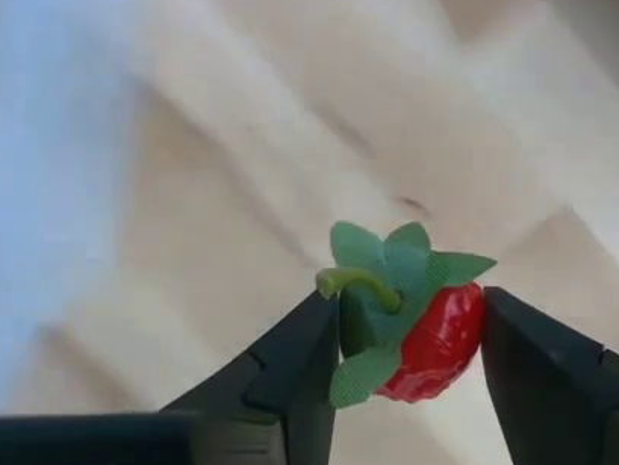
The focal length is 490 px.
Which of these two is further from the camera: the red strawberry seen at column 424, row 338, the spot at column 542, row 302? Answer in a sentence.

Checking the red strawberry seen at column 424, row 338 against the spot at column 542, row 302, the farther from the camera turns out to be the spot at column 542, row 302.

distance the red strawberry seen at column 424, row 338 and the spot at column 356, row 282
[cm] Answer in a sentence.

The distance separating the red strawberry seen at column 424, row 338 and the spot at column 356, row 282 is roughly 1.9 cm.

From where this photo was taken, how far away is the spot at column 395, row 391? [cm] Answer in a sentence.

The spot at column 395, row 391 has a depth from the camera of 10.1 cm.

I'd like the distance from the camera to the spot at column 303, row 184. [cm] Answer in a sentence.

The distance between the lens and the spot at column 303, row 184 is 17.3 cm.

Could you estimate how far the spot at column 474, row 368 is from the camera? [cm] Answer in a sentence.

Seen from the camera, the spot at column 474, row 368 lies at a depth of 17.4 cm.

